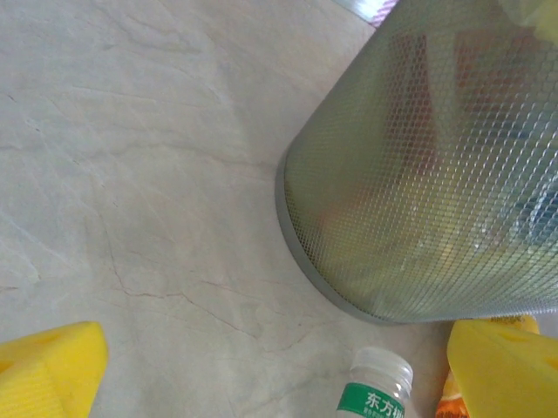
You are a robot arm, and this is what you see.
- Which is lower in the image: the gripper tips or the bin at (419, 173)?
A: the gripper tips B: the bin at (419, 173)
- A: the gripper tips
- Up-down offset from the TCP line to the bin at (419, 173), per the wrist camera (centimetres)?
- Up: 1.2cm
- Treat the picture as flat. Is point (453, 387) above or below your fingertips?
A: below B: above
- A: below
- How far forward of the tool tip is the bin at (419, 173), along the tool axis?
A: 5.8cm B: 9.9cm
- B: 9.9cm
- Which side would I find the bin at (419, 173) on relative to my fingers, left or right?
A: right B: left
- A: right
